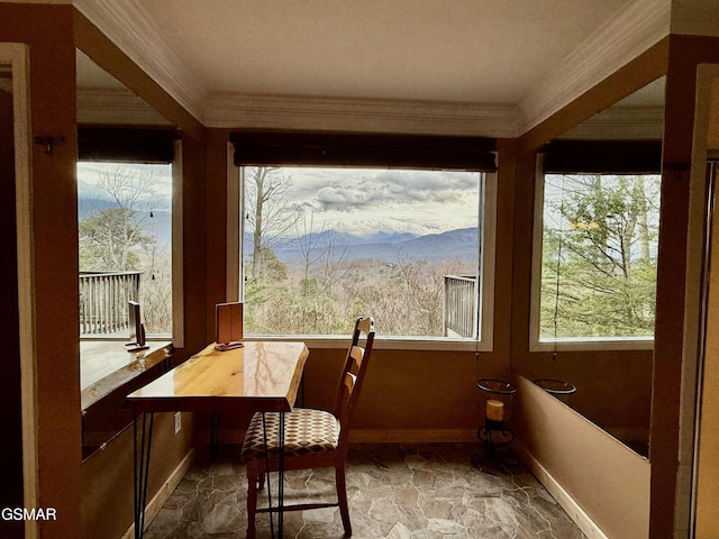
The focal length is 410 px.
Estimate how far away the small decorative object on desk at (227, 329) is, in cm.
256.4
